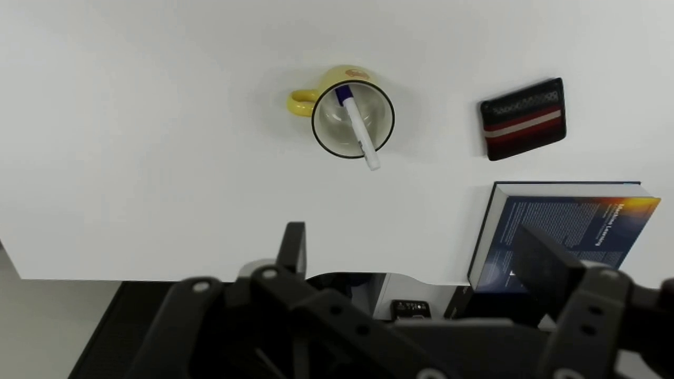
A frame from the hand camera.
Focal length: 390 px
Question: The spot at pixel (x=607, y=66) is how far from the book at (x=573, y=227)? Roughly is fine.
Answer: Measured in 3D, the distance from the book at (x=573, y=227) to the spot at pixel (x=607, y=66) is 24 cm.

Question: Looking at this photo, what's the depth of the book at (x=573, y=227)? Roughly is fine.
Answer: The book at (x=573, y=227) is at a depth of 61 cm.

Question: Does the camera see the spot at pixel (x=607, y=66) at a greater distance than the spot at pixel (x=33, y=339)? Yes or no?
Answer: No

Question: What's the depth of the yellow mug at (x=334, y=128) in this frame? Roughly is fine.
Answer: Relative to the camera, the yellow mug at (x=334, y=128) sits at a depth of 51 cm.

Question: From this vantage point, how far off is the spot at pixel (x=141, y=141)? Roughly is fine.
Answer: The spot at pixel (x=141, y=141) has a depth from the camera of 53 cm.

